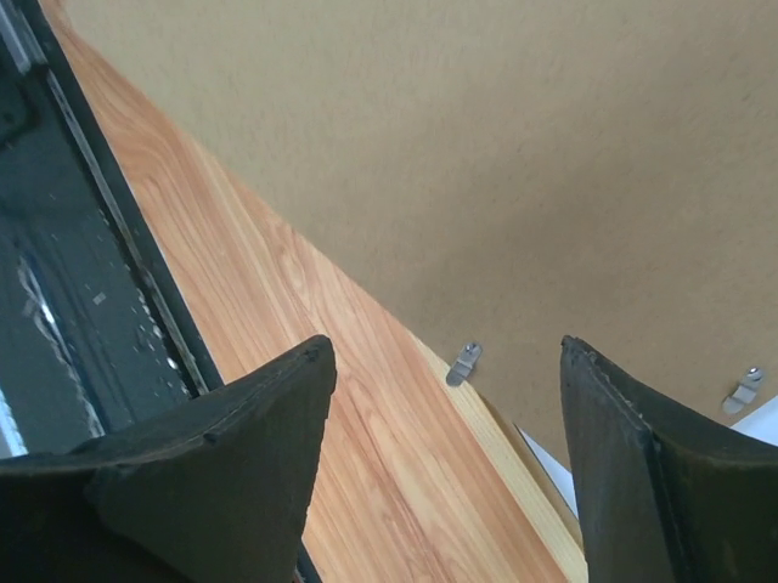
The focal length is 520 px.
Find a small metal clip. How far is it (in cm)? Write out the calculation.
Position in the image: (468, 357)
Opposite edges: (452, 385), (476, 343)
Apparent size = √((476 − 452)² + (385 − 343)²) = 48 px
Real size ≈ 2.2 cm
Distance = focal length × real size ÷ apparent size = 520 × 2.2 ÷ 48 = 23.8 cm
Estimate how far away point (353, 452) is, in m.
0.312
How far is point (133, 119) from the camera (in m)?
0.359
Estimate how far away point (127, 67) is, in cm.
19.6
